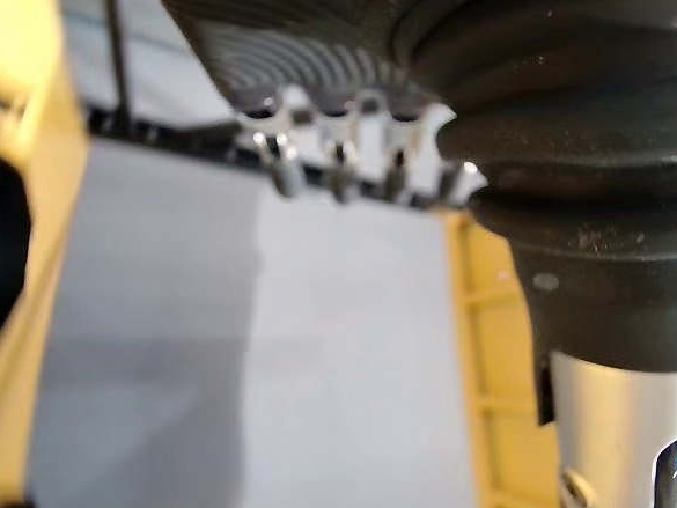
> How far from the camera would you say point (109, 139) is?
54.1 cm from the camera.
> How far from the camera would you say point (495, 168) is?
6.1 cm from the camera.
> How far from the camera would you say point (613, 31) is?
4.1 cm from the camera.
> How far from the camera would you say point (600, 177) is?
4.6 cm from the camera.
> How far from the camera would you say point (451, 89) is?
6.3 cm from the camera.
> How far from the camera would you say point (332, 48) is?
8.6 cm from the camera.
